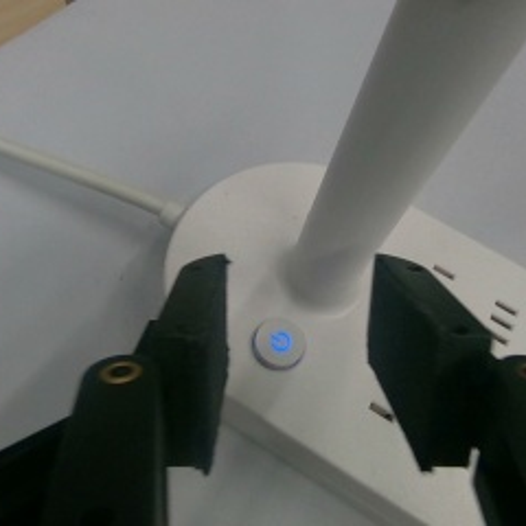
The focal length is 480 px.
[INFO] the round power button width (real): 16 millimeters
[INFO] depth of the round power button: 144 millimeters
